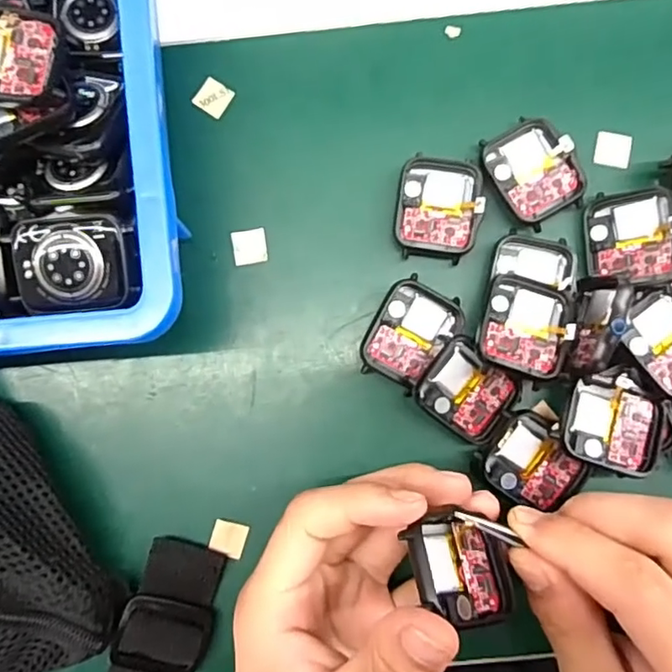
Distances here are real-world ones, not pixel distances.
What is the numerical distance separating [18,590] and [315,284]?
0.17 metres

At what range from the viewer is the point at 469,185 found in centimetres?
26.4

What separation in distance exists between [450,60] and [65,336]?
0.21 meters

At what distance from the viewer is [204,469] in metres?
0.26

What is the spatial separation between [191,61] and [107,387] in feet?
0.53

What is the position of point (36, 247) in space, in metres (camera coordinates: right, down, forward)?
(-0.109, -0.032, 0.210)

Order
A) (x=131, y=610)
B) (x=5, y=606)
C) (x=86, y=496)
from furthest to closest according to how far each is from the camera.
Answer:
(x=86, y=496), (x=131, y=610), (x=5, y=606)

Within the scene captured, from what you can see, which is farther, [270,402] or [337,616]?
[270,402]

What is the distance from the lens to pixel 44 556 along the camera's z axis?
0.741ft

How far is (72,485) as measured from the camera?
0.27 metres

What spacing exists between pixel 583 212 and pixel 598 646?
17.8 cm

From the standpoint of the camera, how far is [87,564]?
0.24m

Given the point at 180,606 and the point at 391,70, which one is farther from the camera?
the point at 391,70

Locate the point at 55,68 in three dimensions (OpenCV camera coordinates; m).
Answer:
(-0.103, -0.099, 0.212)

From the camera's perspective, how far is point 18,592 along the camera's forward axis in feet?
0.72

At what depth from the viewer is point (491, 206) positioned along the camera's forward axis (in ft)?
0.87

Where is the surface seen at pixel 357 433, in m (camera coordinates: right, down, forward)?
(0.010, 0.045, 0.268)

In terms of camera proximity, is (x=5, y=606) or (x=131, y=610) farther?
(x=131, y=610)

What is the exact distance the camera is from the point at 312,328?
0.881ft

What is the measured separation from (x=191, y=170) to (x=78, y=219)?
0.256 ft

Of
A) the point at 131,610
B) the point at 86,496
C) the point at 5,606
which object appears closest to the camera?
the point at 5,606

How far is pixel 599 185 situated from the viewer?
266mm

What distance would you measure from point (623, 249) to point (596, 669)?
0.553 ft
